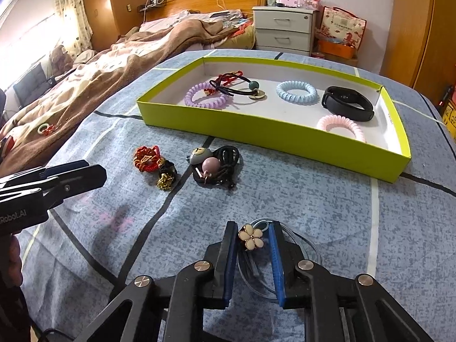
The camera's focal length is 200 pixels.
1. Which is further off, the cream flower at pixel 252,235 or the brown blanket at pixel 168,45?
The brown blanket
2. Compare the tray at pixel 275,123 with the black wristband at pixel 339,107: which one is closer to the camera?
The tray
